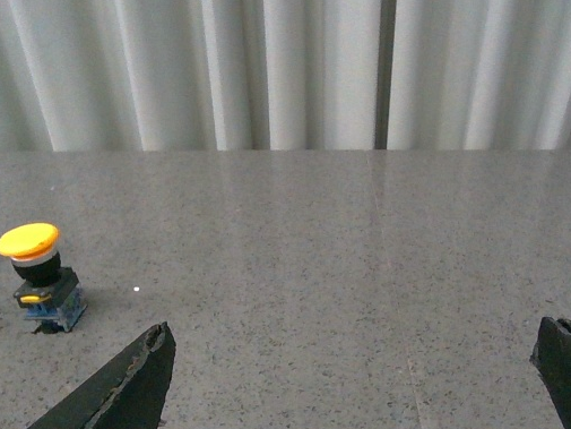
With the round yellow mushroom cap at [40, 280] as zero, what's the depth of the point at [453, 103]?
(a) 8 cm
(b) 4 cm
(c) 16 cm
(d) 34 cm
(d)
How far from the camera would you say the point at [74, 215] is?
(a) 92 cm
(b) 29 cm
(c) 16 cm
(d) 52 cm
(d)
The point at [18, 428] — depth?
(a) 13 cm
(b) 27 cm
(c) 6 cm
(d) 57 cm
(b)
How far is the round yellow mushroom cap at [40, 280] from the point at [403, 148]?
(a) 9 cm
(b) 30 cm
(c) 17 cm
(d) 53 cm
(d)
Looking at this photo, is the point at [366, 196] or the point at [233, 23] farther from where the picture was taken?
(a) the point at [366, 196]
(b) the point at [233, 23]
(b)
